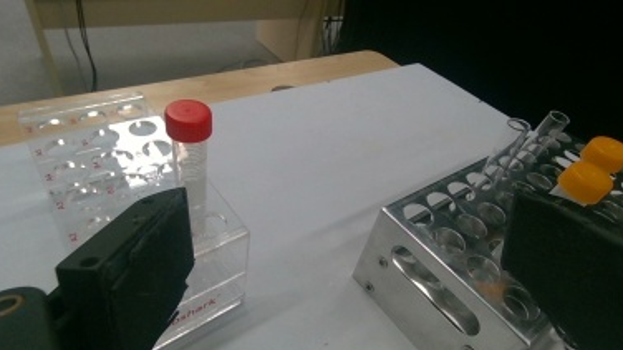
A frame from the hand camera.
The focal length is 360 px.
* **the red screw cap at <189, 113> measured width:** 2.0 cm
* **measured depth of the orange cap at <584, 178>:** 17.4 cm
* **the red screw cap at <189, 113> camera range:** 16.2 cm
